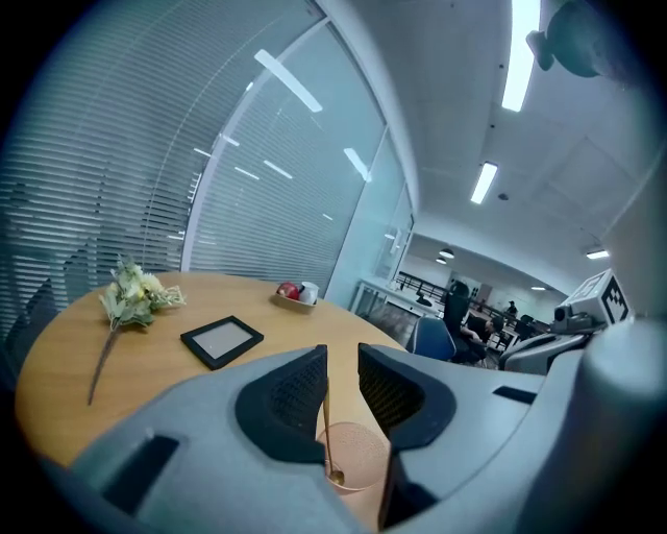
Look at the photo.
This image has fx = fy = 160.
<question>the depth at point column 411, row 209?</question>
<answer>~3.07 meters</answer>
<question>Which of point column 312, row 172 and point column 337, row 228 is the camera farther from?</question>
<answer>point column 337, row 228</answer>
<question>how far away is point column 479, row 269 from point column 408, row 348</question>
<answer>~4.70 meters</answer>
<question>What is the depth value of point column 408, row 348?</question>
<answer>~0.76 meters</answer>
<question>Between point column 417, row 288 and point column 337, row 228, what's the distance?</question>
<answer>~3.85 meters</answer>
